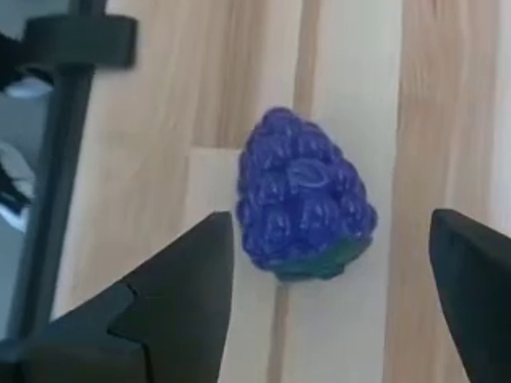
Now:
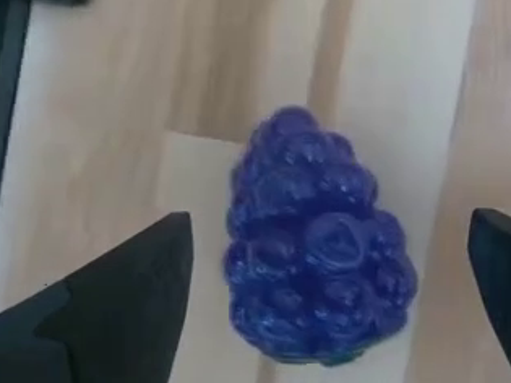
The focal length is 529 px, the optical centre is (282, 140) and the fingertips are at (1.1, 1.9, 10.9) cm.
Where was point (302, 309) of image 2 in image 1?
[289, 223]
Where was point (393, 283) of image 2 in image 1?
[354, 207]
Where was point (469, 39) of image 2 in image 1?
[401, 60]
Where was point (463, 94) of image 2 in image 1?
[402, 95]
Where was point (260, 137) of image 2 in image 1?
[256, 127]
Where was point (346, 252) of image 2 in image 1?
[316, 180]
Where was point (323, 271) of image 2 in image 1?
[302, 196]
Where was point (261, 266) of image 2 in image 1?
[260, 200]
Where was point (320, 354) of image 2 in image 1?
[304, 257]
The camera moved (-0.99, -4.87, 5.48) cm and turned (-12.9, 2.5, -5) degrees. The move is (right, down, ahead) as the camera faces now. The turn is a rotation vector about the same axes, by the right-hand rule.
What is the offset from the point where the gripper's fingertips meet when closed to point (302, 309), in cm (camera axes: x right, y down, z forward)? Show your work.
In image 1: (289, 223)
Lens distortion: small
With the camera's turn undone = (289, 223) rotated by (12.9, -2.5, 5) degrees = (264, 103)
Shift in y = 103 − 309 = -206 px
Pixels from centre = 103 − 140 = -37 px
Depth = (focal length × move down − pixels from centre × move ahead) ÷ shift = (529 × (-4.87) − (-37) × 5.48) ÷ (-206) = (-2576.23 − (-202.76)) ÷ (-206) = -2373.47 ÷ (-206) = 11.5 cm
Right of the camera = (x − centre x) × depth ÷ focal length = (302 − 282) × 11.5 ÷ 529 = 0.4 cm
Down from the camera = (y − centre y) × depth ÷ focal length = (309 − 140) × 11.5 ÷ 529 = 3.7 cm
Offset = (right, down, depth) − fingertips = (0.4, 3.7, 11.5) − (1.1, 1.9, 10.9) = (-0.7, 1.8, 0.6) cm
Between the fingers? no
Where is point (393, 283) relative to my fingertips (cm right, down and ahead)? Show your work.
In image 1: (354, 207)
Lens distortion: small
With the camera's turn undone = (354, 207) rotated by (12.9, -2.5, 5) degrees = (329, 92)
Shift in y = 92 − 283 = -191 px
Pixels from centre = 92 − 140 = -48 px
Depth = (focal length × move down − pixels from centre × move ahead) ÷ shift = (529 × (-4.87) − (-48) × 5.48) ÷ (-191) = (-2576.23 − (-263.04)) ÷ (-191) = -2313.19 ÷ (-191) = 12.1 cm
Right of the camera = (x − centre x) × depth ÷ focal length = (393 − 282) × 12.1 ÷ 529 = 2.5 cm
Down from the camera = (y − centre y) × depth ÷ focal length = (283 − 140) × 12.1 ÷ 529 = 3.3 cm
Offset = (right, down, depth) − fingertips = (2.5, 3.3, 12.1) − (1.1, 1.9, 10.9) = (1.4, 1.4, 1.2) cm
Between the fingers? maybe
